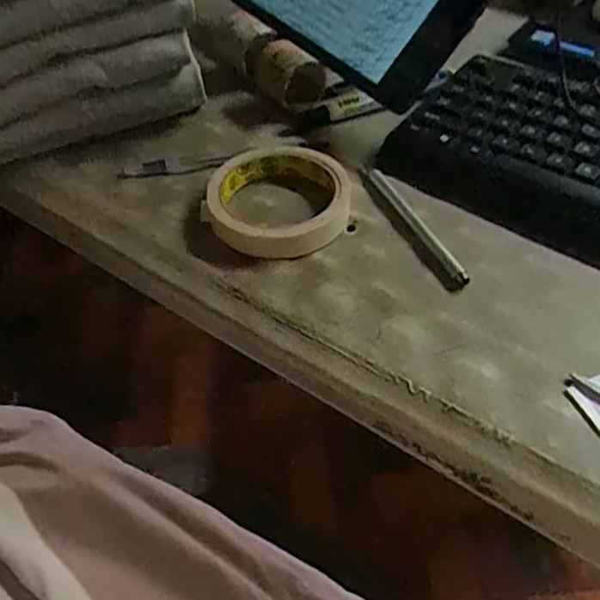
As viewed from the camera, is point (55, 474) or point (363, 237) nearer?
point (363, 237)

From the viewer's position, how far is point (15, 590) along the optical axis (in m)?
0.419

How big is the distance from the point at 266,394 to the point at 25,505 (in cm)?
74.3

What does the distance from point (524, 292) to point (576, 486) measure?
11.9 centimetres

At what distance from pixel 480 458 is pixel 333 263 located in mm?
146

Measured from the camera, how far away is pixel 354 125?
1.552 feet

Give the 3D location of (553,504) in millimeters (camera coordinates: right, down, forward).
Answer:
(120, 97, 284)

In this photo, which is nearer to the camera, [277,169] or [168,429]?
[277,169]

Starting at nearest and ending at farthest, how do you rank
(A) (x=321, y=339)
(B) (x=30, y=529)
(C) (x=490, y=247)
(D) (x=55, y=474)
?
(A) (x=321, y=339) → (C) (x=490, y=247) → (B) (x=30, y=529) → (D) (x=55, y=474)

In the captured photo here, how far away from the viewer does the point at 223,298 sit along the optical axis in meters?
0.374

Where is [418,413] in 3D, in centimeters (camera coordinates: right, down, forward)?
(6.1, 5.9, 31.0)

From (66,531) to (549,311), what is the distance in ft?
1.220

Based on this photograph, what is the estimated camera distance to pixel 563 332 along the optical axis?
32.9 centimetres

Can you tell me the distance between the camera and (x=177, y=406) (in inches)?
48.60

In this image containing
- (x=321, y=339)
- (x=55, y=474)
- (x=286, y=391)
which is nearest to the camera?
(x=321, y=339)

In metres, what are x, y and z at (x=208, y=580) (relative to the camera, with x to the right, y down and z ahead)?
(-0.070, 0.215, 0.461)

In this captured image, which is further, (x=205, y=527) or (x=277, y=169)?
(x=205, y=527)

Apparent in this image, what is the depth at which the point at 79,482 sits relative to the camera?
0.480 metres

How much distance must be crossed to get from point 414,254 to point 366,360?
83mm

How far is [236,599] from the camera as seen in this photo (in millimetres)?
458

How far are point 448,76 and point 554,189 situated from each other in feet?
0.469

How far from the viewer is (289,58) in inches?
18.42

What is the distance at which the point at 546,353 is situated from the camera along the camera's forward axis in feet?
1.052
